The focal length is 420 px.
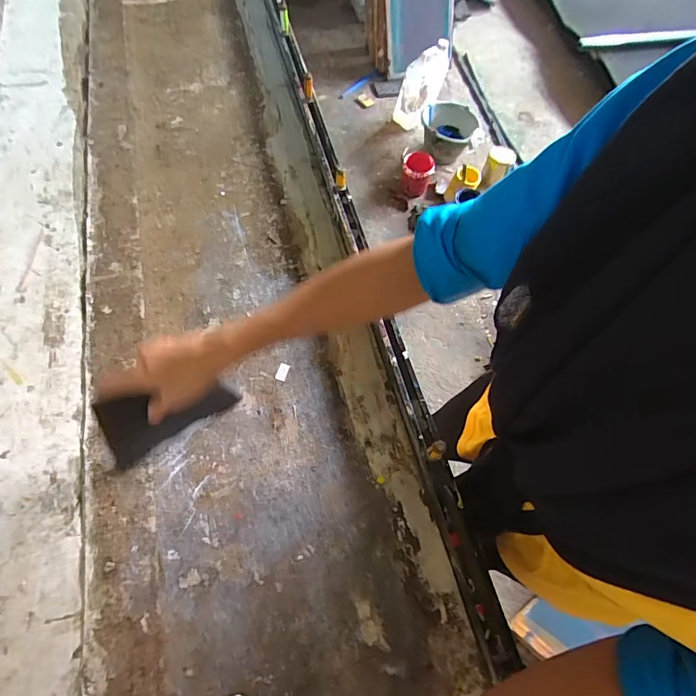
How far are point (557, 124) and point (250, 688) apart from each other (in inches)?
103.83

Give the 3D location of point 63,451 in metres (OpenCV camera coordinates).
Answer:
(-0.326, 0.118, 0.483)

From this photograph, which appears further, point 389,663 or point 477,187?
point 477,187

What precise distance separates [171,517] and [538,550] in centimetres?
38.4

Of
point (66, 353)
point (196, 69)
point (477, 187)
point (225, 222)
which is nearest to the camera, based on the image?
point (66, 353)

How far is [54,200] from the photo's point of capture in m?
0.648

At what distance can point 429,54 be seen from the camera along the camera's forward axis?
181.9 cm

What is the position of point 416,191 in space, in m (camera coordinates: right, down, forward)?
(0.298, -0.683, 1.836)

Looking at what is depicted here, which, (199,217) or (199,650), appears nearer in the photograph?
(199,650)

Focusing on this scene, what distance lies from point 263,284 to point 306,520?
1.053ft

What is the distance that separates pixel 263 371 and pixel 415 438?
208 millimetres

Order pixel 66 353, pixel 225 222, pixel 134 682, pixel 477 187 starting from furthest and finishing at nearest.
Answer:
pixel 477 187 > pixel 225 222 > pixel 66 353 > pixel 134 682

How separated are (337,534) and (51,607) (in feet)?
0.946

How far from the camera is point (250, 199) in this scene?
0.674 metres

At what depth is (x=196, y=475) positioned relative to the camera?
1.570 feet

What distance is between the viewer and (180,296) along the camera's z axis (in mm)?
585

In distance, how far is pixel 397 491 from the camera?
48.2 cm

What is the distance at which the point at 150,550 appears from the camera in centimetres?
44.1

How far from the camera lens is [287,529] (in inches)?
17.96

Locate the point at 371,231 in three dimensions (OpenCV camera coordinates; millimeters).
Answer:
(95, -480, 1733)

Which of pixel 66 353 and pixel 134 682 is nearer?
pixel 134 682

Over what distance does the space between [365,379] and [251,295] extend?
200mm

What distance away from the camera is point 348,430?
513 millimetres
